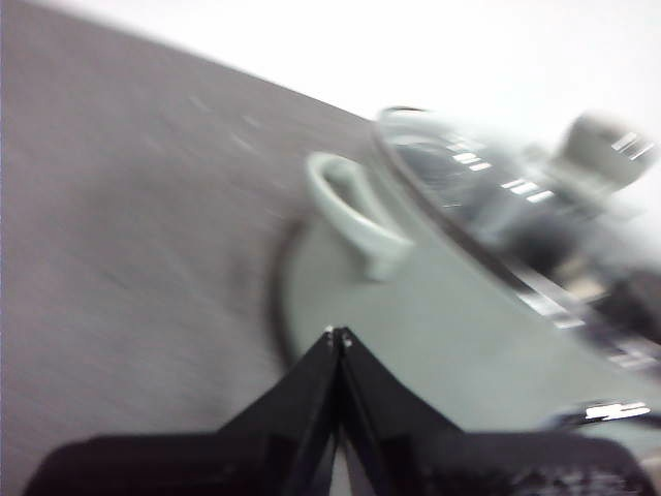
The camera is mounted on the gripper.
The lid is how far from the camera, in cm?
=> 28.0 centimeters.
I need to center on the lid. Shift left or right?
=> Right.
